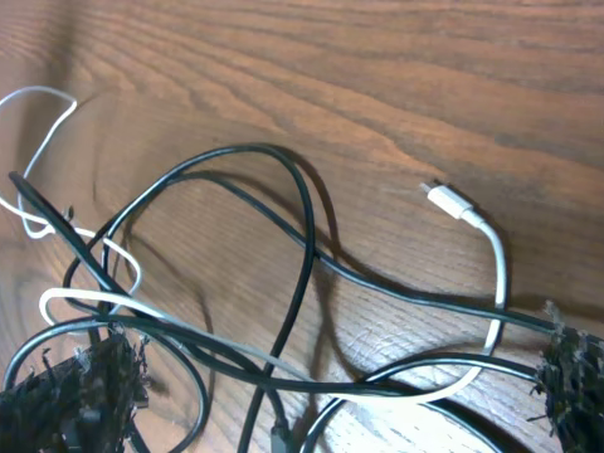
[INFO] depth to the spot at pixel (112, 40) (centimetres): 39.8
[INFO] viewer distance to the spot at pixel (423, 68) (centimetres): 19.3
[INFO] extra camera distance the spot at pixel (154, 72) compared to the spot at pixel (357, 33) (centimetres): 12.0
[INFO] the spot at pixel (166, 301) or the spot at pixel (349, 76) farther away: spot at pixel (166, 301)
